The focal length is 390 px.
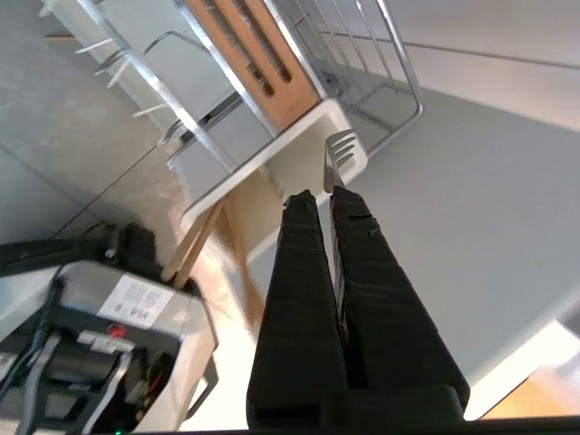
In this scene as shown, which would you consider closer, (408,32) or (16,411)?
(408,32)

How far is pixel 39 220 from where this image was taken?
0.84m

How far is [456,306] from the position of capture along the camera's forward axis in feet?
0.78

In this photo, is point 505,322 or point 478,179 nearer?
point 505,322

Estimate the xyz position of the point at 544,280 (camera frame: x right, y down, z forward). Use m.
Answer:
(0.146, 0.036, 0.223)

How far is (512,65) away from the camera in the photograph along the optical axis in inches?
15.73

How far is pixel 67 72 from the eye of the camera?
72.9 cm

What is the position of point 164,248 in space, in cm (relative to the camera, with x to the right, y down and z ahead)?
(-30.9, 7.5, 96.0)

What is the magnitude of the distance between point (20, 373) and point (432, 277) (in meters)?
0.84

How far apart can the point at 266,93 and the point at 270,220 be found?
0.11 meters

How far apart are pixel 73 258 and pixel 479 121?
0.63 metres

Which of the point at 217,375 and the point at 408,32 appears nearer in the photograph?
the point at 408,32

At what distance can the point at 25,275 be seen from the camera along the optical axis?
629mm

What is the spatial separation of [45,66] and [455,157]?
73.4 cm

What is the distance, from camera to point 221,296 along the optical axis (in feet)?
3.53

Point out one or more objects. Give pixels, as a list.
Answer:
- silver fork-tipped utensil (338, 157)

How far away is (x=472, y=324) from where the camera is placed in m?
0.23

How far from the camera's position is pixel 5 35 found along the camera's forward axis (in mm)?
673
